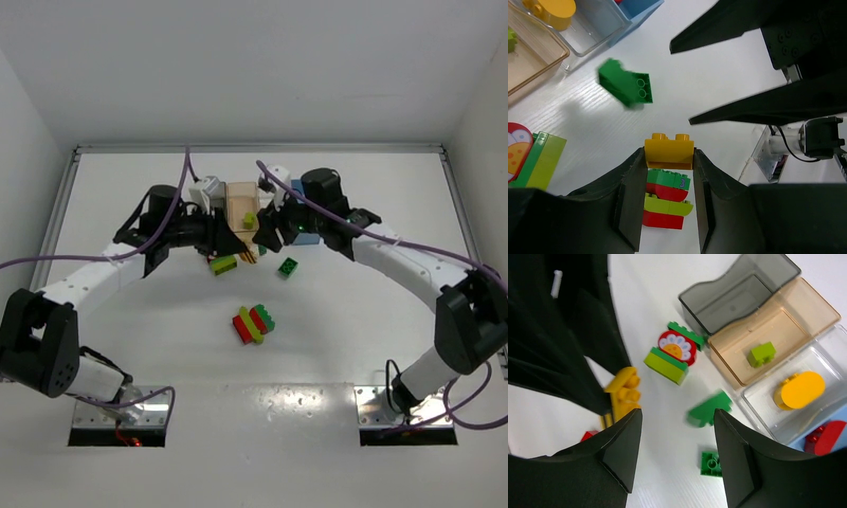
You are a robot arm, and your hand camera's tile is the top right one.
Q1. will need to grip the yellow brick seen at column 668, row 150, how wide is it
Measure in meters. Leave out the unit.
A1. 0.032

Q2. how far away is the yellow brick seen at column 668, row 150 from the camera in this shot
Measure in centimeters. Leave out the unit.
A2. 13.4

